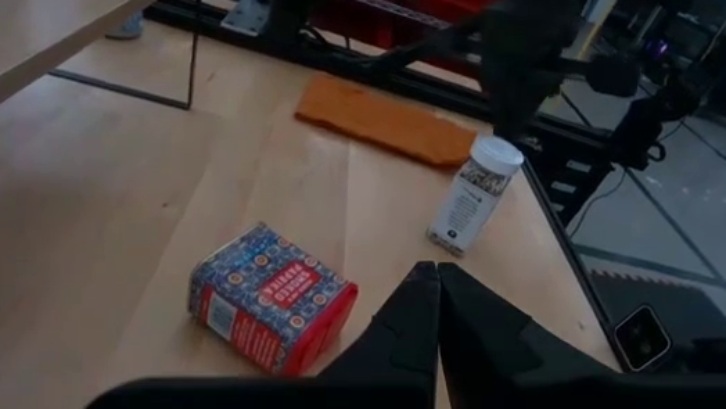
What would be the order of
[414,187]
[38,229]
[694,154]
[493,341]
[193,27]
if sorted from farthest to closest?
[694,154] → [193,27] → [414,187] → [38,229] → [493,341]

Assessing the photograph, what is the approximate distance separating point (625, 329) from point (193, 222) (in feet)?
1.210

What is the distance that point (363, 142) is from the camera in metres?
0.527

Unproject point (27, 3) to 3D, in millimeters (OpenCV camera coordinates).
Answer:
(-167, -100, 236)

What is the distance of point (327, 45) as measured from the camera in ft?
2.153

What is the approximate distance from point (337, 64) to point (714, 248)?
8.556ft

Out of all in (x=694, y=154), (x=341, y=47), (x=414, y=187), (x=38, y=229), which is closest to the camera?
(x=38, y=229)

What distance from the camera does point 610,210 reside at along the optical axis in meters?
2.278

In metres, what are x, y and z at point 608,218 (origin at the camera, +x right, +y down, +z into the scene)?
(1.262, 0.071, 2.205)

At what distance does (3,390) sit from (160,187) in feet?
0.576

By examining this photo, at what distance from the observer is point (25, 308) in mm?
266

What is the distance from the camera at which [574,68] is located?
1.136 ft

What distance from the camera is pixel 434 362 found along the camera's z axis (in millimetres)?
62

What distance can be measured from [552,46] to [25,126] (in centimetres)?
42.2

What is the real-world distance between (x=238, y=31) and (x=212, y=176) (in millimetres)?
303

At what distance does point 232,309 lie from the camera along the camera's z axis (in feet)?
0.860

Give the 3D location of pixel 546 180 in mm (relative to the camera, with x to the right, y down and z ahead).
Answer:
(315, -40, 747)

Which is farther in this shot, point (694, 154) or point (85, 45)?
point (694, 154)

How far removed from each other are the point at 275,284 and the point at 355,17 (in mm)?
1706

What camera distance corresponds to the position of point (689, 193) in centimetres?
282.3

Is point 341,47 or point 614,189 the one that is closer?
point 341,47

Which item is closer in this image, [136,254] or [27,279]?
[27,279]

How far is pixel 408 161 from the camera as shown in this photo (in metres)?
0.522
